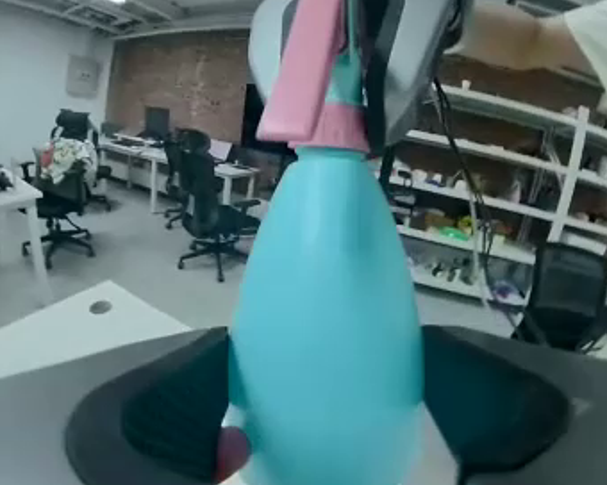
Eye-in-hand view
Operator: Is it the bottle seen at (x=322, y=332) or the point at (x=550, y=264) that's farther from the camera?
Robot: the point at (x=550, y=264)
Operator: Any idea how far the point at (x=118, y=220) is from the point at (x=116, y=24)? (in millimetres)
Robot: 3630 millimetres
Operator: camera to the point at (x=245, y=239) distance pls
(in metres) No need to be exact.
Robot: 3.10 metres
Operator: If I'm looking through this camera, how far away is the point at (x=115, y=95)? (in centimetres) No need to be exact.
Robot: 394 centimetres
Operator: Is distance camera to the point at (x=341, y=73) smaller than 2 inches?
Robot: no
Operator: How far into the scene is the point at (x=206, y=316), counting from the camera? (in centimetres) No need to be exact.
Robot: 185 centimetres
